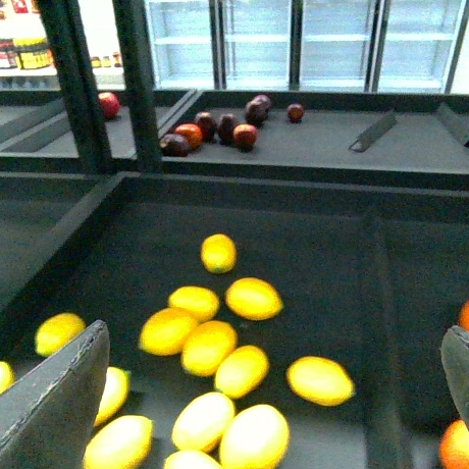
| Vertical fingertip aim correction toward the lemons at (253, 438) (wrist cam) | Down. |
| the lemons at (253, 438) ahead of fingertips along the approach axis | 193 mm. |
